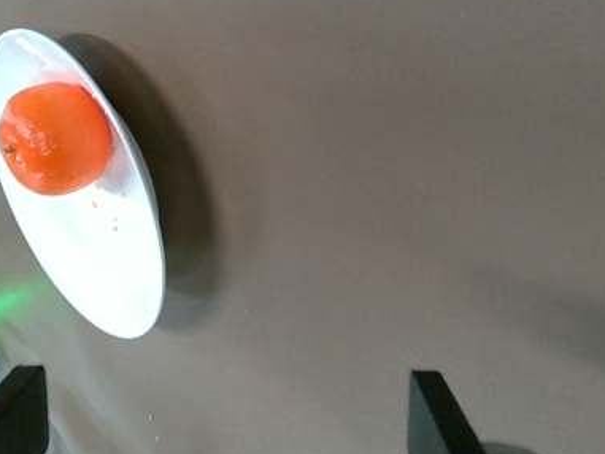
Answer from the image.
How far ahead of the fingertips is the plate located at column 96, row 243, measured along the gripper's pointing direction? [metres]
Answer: 0.308 m.
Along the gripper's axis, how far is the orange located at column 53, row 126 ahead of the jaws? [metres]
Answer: 0.217 m.
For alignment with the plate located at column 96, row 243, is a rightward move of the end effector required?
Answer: No.
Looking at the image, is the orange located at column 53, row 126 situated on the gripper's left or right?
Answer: Left.
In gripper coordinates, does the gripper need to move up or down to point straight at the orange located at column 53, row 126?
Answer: Up.
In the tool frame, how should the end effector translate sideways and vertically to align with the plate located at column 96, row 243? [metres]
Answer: 0.124 m to the left / 0.041 m down.
